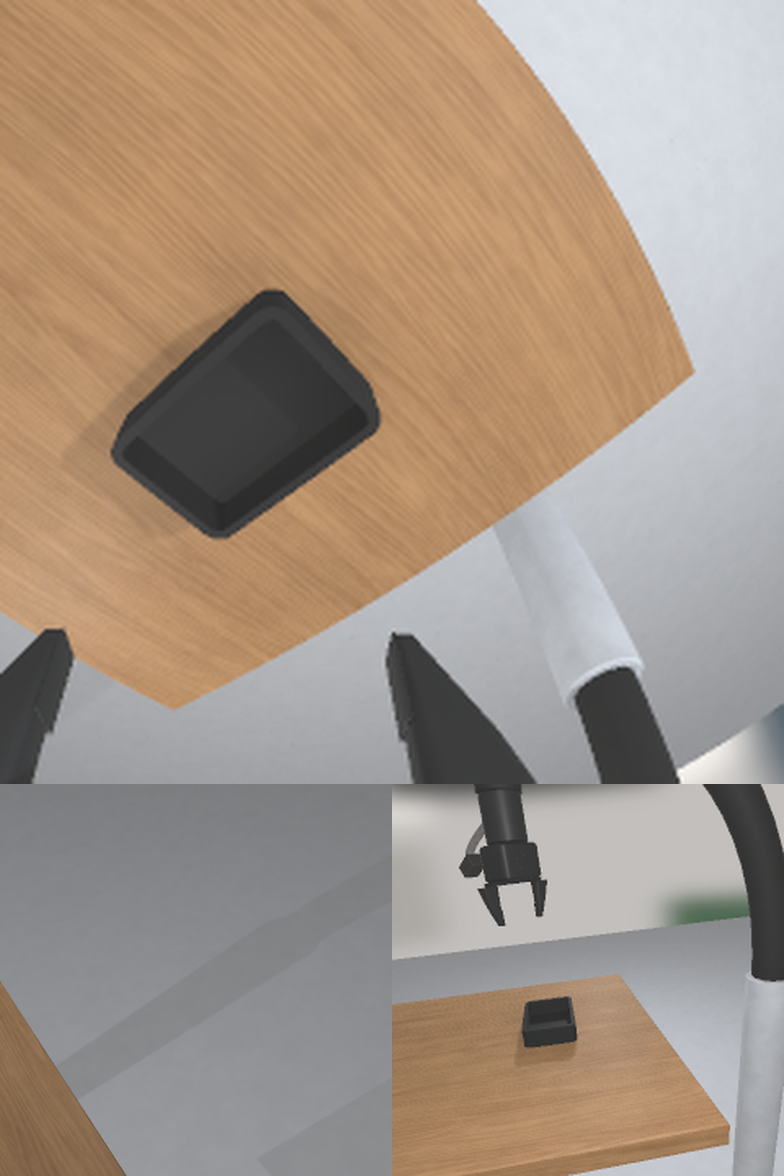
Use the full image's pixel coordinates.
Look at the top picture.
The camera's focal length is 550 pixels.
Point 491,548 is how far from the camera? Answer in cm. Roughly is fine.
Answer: It's 157 centimetres away.
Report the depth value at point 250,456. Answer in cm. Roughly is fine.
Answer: The depth is 30 centimetres.
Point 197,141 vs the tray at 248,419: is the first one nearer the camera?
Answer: Yes.
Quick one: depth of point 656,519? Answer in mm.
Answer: Its depth is about 1657 millimetres.
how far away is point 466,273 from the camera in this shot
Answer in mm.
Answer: 281 millimetres.
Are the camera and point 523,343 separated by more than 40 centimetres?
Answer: No.
